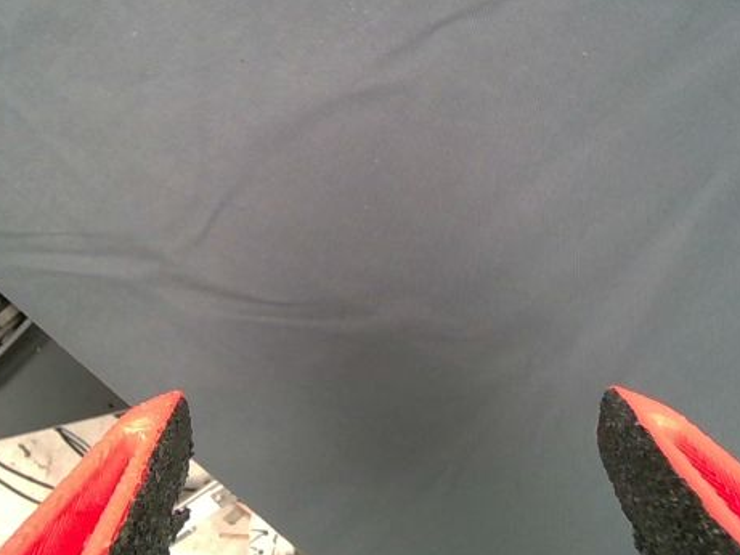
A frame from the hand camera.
Find the distance between point [443, 230] and the camera. Measure in centimetres. Answer in JSON. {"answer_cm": 26.2}
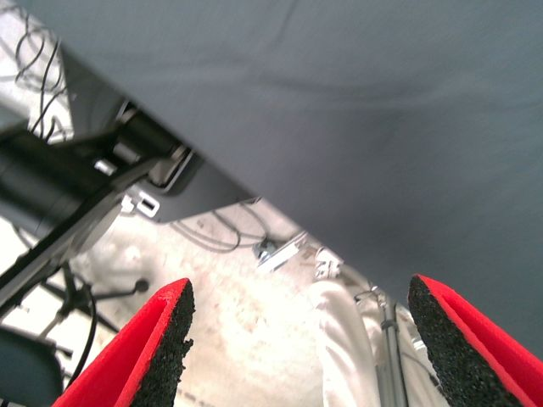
Find the distance between point [21, 49] and the camera. Measure in centimetres. Answer in JSON. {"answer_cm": 113.9}
